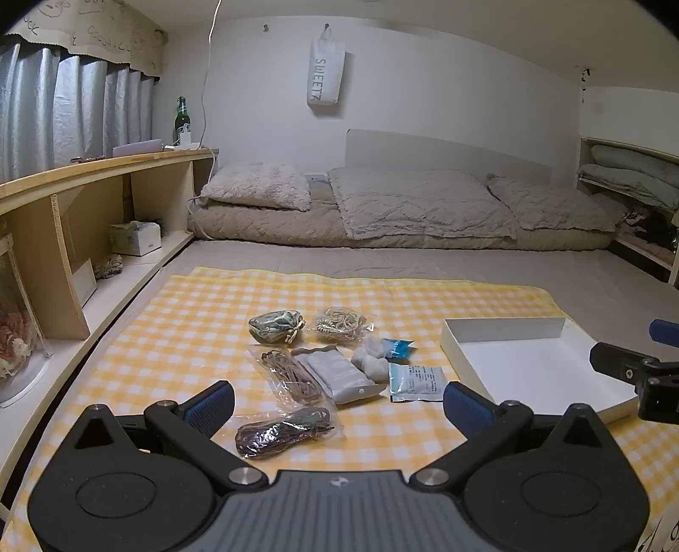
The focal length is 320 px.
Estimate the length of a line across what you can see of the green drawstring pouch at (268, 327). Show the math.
Real span ≈ 9.4 cm
Edge pixels: (249, 327), (303, 327)
Apparent span = 303 - 249 = 54 px
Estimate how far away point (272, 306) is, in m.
0.64
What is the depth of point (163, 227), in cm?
96.2
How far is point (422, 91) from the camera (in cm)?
113.5
